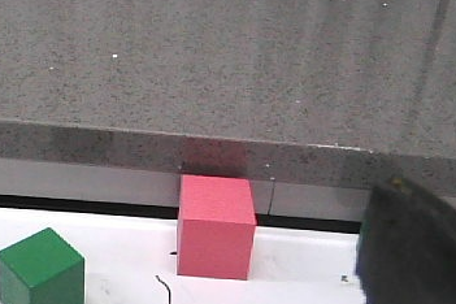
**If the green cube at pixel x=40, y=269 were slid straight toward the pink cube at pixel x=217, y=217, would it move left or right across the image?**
Right

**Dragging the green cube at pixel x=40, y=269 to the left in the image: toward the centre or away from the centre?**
Away from the centre

